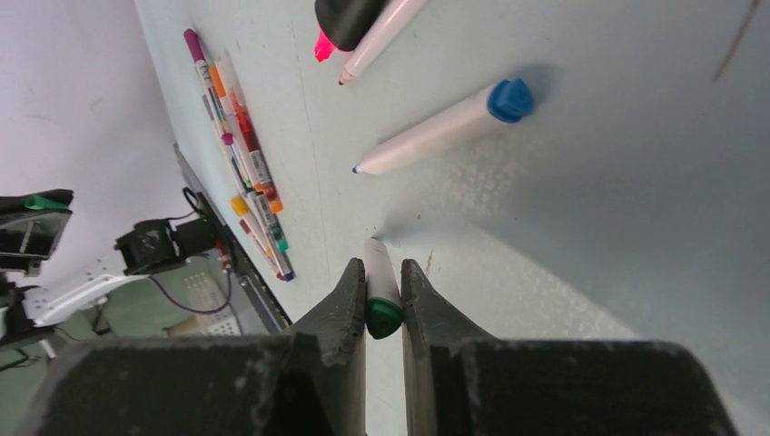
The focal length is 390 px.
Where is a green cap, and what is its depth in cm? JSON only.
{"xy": [383, 311], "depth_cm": 11.1}
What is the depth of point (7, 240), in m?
0.371
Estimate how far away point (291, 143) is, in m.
0.284
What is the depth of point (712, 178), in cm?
8.4
